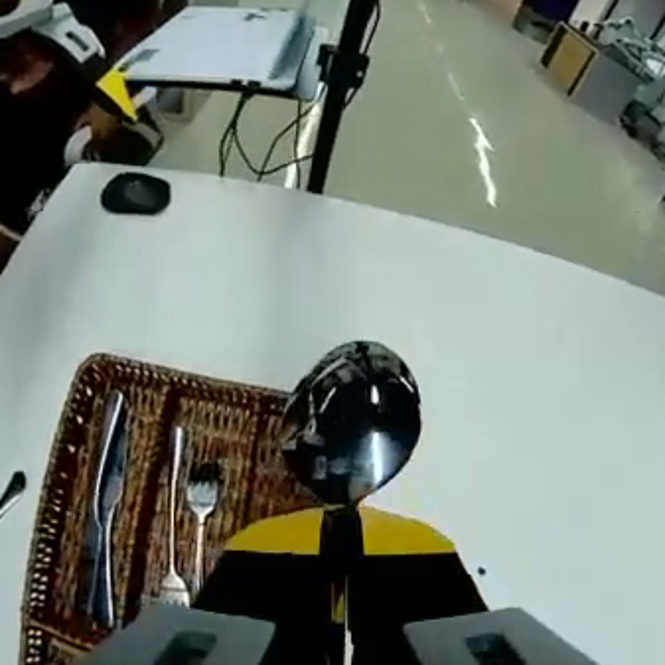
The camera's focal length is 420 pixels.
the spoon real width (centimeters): 5.3
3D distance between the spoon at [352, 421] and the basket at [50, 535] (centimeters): 32.5
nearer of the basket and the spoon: spoon
